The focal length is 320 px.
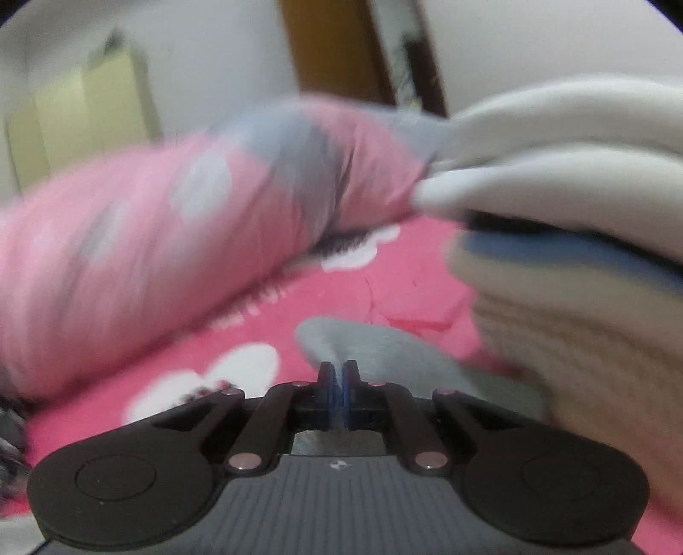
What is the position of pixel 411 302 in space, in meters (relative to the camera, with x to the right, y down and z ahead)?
(0.078, 0.008, 0.358)

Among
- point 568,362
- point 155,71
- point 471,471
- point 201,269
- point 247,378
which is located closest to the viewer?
point 471,471

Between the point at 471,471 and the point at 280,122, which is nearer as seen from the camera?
the point at 471,471

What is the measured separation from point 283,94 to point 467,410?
2.294m

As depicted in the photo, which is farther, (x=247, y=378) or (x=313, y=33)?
(x=313, y=33)

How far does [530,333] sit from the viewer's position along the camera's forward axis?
0.172 metres

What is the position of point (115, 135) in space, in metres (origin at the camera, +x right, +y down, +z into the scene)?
(-1.343, -0.939, 1.360)

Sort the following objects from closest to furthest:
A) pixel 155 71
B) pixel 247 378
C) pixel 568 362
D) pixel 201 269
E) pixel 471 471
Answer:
pixel 471 471 < pixel 568 362 < pixel 247 378 < pixel 201 269 < pixel 155 71

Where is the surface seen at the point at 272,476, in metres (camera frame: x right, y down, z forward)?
(-0.013, 0.034, 0.052)

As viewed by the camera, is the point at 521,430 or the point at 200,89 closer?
the point at 521,430

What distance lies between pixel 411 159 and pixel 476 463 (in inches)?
23.09

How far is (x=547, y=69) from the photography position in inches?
31.10

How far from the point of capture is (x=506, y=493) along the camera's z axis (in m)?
0.043

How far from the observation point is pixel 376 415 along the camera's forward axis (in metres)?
0.089

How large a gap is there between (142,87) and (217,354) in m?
2.017

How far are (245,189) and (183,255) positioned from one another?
4.77 inches

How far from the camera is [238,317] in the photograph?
16.13 inches

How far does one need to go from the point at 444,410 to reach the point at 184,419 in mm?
69

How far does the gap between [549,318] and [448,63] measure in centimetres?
165.8

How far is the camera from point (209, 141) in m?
0.413

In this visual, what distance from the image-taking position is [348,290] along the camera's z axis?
0.411 metres

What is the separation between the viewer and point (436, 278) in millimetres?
388

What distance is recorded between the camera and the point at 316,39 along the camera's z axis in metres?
1.533
